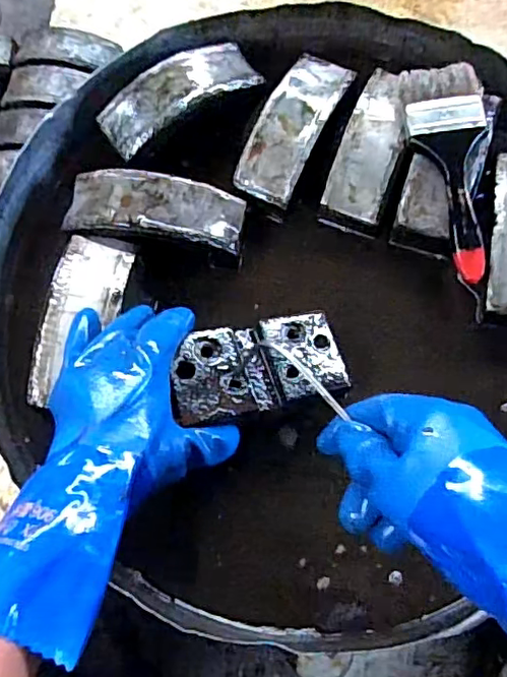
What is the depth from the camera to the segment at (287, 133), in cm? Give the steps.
Opposite edges: (327, 60), (254, 198)
Real size across the view ~ 15.3 cm
Size in pixels = sqrt((327 - 254)**2 + (198 - 60)**2) = 156 px
Focal length ~ 580 px
Distance = focal length * real size / size in pixels = 580 * 15.3 / 156 = 56.9 cm
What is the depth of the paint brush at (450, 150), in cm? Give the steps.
Opposite edges: (450, 87), (469, 285)
Real size across the view ~ 17.4 cm
Size in pixels = sqrt((469 - 450)**2 + (285 - 87)**2) = 199 px
Distance = focal length * real size / size in pixels = 580 * 17.4 / 199 = 50.7 cm
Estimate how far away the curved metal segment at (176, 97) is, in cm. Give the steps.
Opposite edges: (103, 134), (242, 54)
Real size across the view ~ 15.4 cm
Size in pixels = sqrt((242 - 103)**2 + (134 - 54)**2) = 160 px
Distance = focal length * real size / size in pixels = 580 * 15.4 / 160 = 55.8 cm
